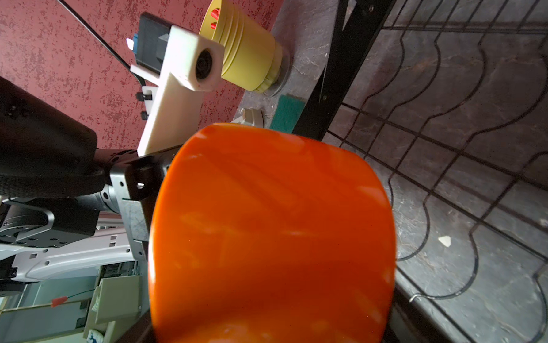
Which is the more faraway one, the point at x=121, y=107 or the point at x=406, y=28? The point at x=121, y=107
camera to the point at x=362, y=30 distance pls 227 millimeters
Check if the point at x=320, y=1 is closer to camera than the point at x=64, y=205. No
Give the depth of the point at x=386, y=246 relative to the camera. 69 millimeters
